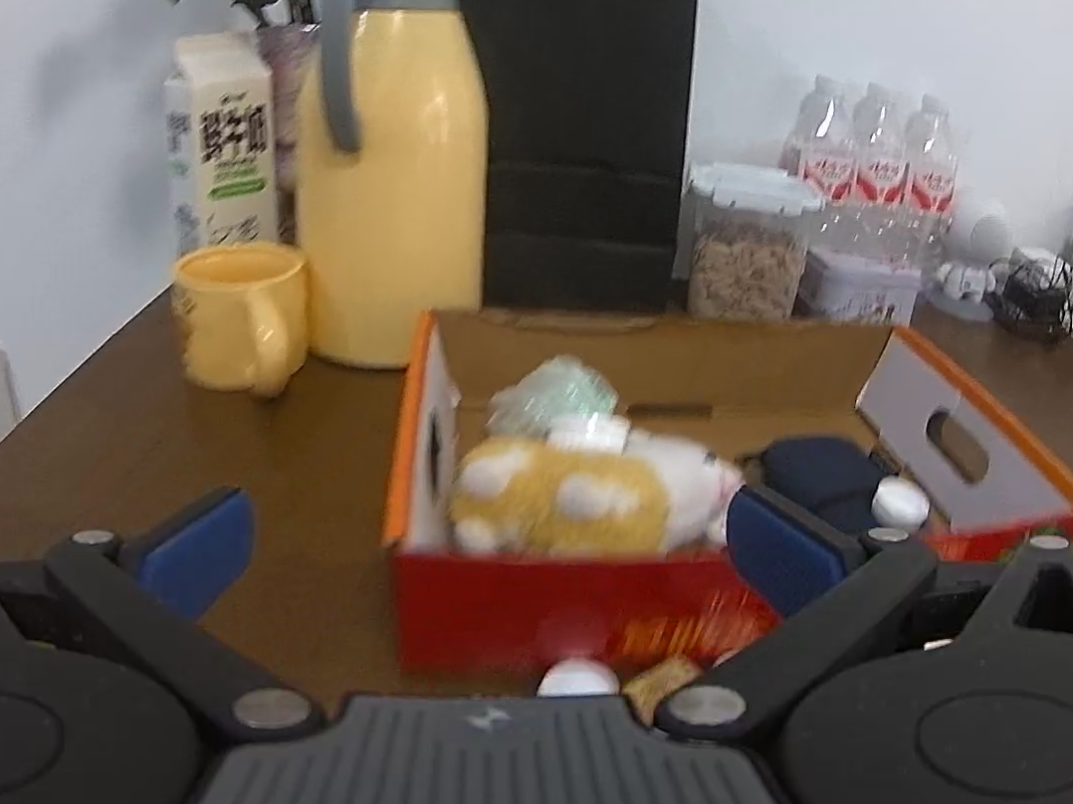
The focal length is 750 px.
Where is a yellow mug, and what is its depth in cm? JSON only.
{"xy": [243, 315], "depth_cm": 46.1}
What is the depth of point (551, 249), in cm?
64.2
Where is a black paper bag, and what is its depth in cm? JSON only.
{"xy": [585, 121], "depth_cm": 60.5}
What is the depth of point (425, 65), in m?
0.473
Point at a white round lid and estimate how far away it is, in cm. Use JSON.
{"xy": [901, 499], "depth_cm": 31.3}
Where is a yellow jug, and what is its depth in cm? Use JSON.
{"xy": [388, 162], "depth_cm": 48.0}
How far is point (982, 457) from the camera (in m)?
0.355
